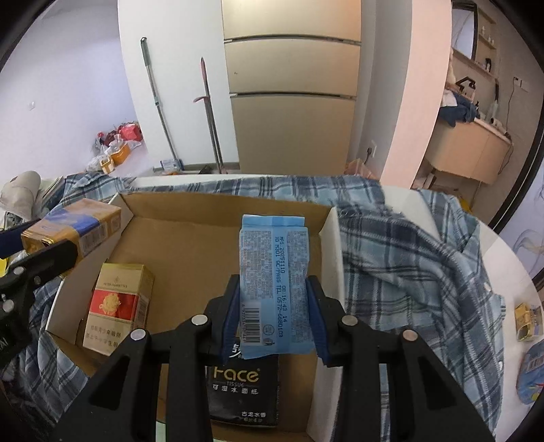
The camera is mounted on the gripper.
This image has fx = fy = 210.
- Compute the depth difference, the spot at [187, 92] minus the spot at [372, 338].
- 106.4cm
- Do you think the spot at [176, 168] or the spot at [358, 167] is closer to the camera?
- the spot at [358, 167]
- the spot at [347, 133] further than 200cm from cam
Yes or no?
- no
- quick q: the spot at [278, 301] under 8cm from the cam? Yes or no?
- no
